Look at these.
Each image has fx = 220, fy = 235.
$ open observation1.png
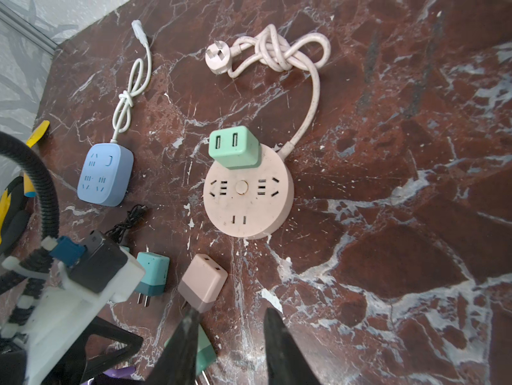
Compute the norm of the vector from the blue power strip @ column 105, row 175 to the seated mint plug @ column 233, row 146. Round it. Best guess: 10 inches.
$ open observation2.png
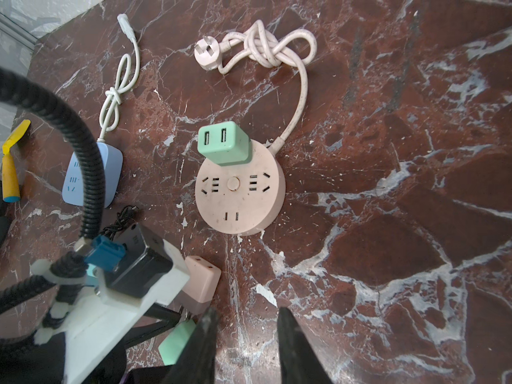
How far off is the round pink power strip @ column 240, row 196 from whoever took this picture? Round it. The depth is 9 inches.
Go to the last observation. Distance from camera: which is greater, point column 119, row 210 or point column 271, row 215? It would be point column 119, row 210.
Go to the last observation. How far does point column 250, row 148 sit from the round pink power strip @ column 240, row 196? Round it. It comes to 2 inches.
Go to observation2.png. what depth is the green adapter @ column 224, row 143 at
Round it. Maybe 8 inches.
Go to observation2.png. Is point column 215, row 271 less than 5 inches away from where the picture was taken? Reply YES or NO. NO
